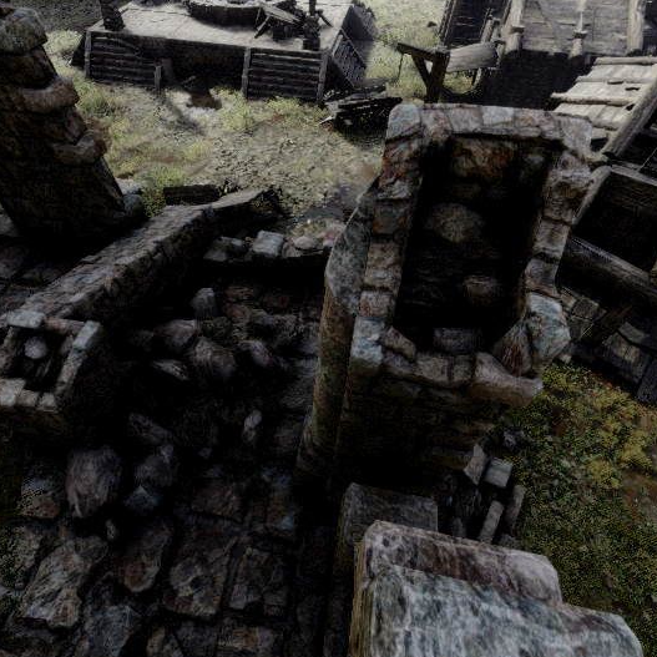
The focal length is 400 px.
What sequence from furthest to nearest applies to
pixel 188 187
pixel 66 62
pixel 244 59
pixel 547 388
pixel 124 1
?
pixel 124 1 → pixel 66 62 → pixel 244 59 → pixel 188 187 → pixel 547 388

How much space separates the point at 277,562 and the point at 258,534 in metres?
0.51

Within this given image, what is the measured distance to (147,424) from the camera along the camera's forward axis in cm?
627

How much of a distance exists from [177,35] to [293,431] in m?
22.1

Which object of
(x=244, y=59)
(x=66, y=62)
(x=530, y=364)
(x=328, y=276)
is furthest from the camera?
(x=66, y=62)

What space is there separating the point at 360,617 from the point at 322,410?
2.93 m

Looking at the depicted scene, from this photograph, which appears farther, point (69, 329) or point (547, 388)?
point (547, 388)

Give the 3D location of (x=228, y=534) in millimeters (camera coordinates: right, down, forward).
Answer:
(-1555, 3198, 5900)

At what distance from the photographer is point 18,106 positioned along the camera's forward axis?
7.33 m

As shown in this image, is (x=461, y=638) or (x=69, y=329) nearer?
(x=461, y=638)

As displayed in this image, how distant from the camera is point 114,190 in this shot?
8.85 metres

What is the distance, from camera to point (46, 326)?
18.6 feet

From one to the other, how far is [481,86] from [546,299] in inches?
818

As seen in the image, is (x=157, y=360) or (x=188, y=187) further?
(x=188, y=187)

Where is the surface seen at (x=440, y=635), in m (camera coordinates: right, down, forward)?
(0.37, 1.01, 1.26)

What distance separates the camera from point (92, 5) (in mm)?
27875

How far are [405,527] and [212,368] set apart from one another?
18.8ft

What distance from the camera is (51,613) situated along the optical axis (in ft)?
16.7

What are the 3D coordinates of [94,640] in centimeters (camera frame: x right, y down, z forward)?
(-316, 420, 495)

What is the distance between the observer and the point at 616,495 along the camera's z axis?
770 centimetres

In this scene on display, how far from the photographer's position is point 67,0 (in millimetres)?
28106

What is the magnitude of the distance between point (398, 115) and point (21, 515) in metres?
7.48

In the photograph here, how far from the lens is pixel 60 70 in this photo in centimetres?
2091
